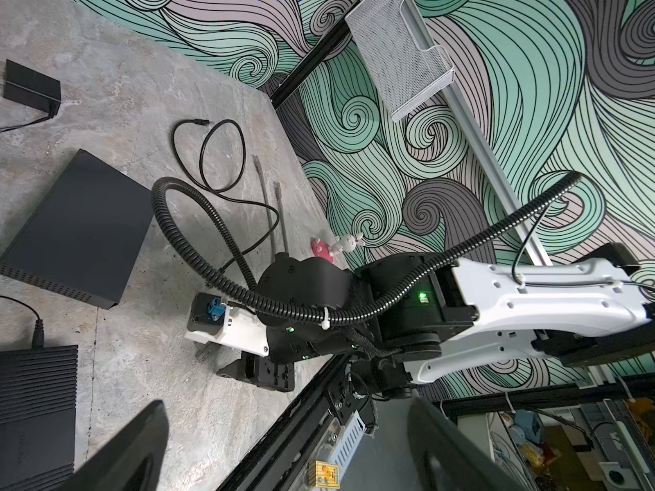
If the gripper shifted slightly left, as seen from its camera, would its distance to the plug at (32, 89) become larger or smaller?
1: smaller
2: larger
1

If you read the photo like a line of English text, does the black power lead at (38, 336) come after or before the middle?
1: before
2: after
1

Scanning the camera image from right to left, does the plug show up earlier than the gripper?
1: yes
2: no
2

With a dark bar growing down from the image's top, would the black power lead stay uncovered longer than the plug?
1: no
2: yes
2

